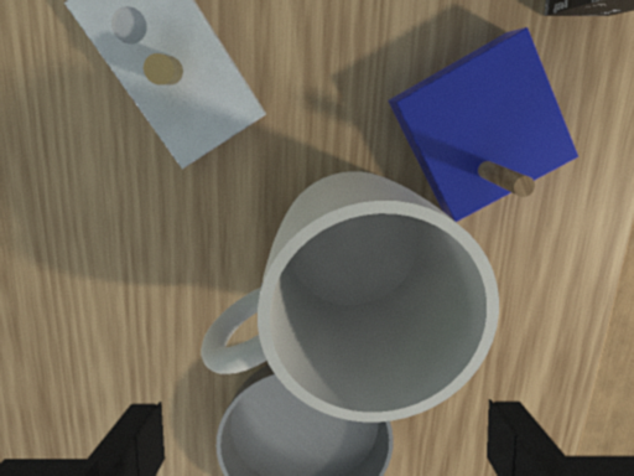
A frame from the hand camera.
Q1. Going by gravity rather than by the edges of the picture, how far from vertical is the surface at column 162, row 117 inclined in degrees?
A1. 90

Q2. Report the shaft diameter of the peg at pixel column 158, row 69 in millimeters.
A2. 12

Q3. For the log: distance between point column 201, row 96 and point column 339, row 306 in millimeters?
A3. 121

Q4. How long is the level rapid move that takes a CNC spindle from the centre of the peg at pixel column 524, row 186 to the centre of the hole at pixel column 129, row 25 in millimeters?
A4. 165

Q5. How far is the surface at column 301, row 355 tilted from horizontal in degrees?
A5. 88

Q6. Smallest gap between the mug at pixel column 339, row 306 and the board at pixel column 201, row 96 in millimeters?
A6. 38

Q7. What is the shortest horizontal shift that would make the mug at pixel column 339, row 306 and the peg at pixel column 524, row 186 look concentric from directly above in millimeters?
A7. 69

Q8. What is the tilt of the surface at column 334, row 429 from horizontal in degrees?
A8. 0

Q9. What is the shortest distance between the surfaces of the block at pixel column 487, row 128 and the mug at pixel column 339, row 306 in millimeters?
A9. 8

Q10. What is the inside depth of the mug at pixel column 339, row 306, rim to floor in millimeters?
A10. 82

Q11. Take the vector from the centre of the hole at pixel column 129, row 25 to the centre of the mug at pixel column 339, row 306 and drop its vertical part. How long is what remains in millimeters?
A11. 139

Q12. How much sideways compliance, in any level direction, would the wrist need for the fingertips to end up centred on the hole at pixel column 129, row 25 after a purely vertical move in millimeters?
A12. 128

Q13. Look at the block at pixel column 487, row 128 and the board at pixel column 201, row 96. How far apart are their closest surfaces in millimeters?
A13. 56

